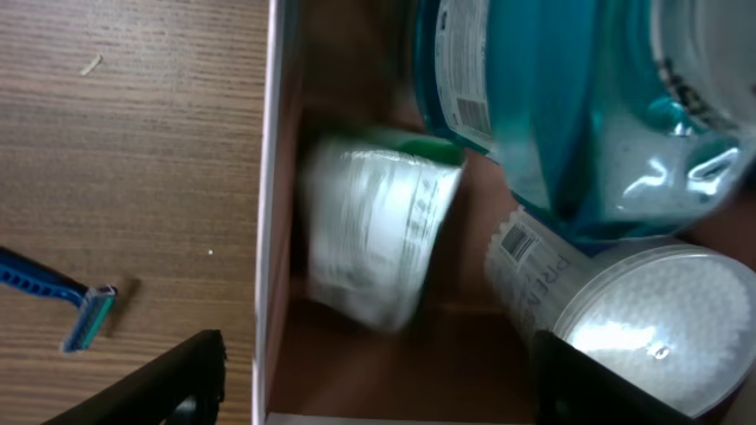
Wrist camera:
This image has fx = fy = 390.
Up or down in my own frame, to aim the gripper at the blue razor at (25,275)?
down
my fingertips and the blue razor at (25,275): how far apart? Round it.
19 cm
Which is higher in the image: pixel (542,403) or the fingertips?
the fingertips
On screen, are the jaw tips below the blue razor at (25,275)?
yes
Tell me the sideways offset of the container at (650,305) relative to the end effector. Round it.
10 cm right
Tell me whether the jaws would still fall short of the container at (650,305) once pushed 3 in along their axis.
no
